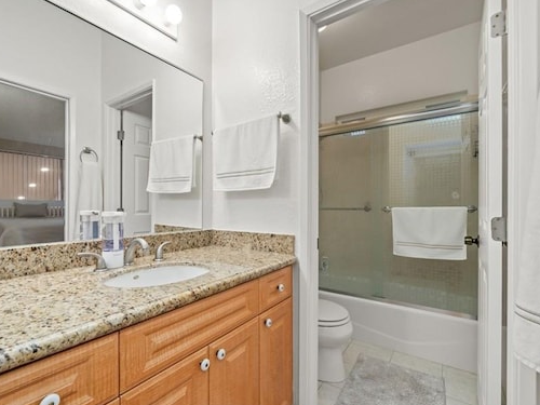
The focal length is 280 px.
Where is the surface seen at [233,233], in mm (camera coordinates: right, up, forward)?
(-225, -188, 1662)

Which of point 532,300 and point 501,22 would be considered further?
point 501,22

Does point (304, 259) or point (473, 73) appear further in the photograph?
point (473, 73)

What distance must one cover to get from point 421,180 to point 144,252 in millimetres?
2199

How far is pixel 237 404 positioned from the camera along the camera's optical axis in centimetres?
100

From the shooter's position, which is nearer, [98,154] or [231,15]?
[98,154]

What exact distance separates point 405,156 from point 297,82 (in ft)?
4.82

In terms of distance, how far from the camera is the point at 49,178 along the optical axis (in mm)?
1026

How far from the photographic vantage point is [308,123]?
1441mm

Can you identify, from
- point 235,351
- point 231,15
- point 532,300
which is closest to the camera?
point 532,300

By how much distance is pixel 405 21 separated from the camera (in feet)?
7.45

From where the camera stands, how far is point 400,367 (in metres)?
1.93

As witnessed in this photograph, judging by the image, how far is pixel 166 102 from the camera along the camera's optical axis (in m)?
1.52

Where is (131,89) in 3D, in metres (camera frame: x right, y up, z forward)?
(-0.70, 0.57, 1.34)

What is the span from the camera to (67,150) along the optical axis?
108 centimetres

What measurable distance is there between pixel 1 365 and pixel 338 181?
8.77 feet

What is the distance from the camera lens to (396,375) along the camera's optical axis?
6.06 ft

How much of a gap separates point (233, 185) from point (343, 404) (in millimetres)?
1339

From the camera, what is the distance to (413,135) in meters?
2.45

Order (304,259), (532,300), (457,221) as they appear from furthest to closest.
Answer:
(457,221) > (304,259) > (532,300)

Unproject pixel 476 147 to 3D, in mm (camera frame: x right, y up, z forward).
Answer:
(1476, 398, 2169)

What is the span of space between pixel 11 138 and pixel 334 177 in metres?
2.46

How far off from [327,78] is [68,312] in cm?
307
